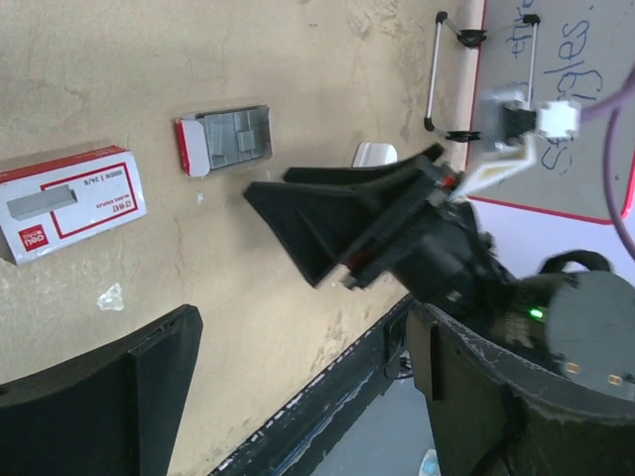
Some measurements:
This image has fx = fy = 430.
**Between the tray at (224,139) and the sleeve at (193,148), what's the distance? No need to be exact. Write numbers in words.**
Three centimetres

**What depth does the camera see the sleeve at (193,148) at? No need to be exact. Write numbers in words.**
Twenty-seven centimetres

**How far does the tray at (224,139) lie from the point of view of this shot? No need to be exact. Write numbers in words.**
Twenty-nine centimetres

**Is point (586,163) farther from the camera than point (145,197), or is it the other way around?**
Point (586,163)

**quick q: point (336,258) under 40 centimetres from the cam? (Y/N)**
Y

**Taking depth into account, what's the distance between point (139,409) and point (336,258)? No need to be exact. Write numbers in words.**
Seventeen centimetres

**Judging by depth only, is point (520,104) nearer to the viewer than point (139,409)? (Y/N)**
N

